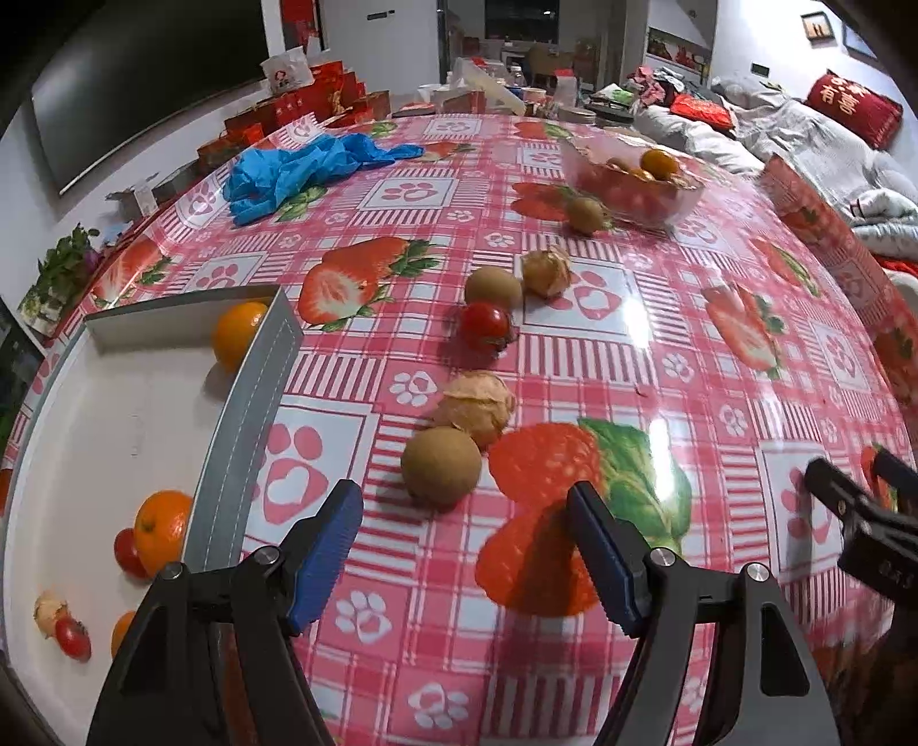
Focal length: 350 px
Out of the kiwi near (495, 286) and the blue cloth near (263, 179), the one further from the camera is the blue cloth.
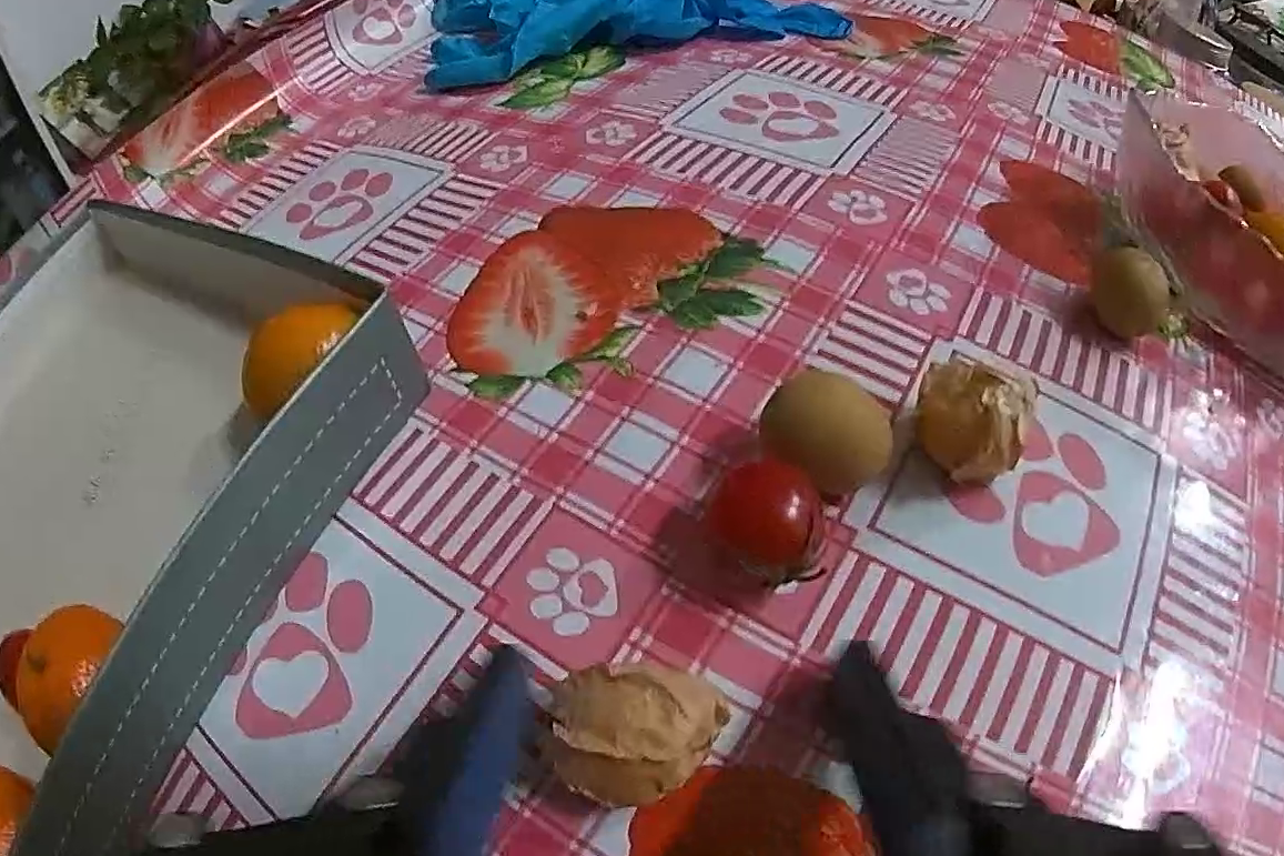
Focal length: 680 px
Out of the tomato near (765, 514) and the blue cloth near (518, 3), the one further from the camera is the blue cloth.
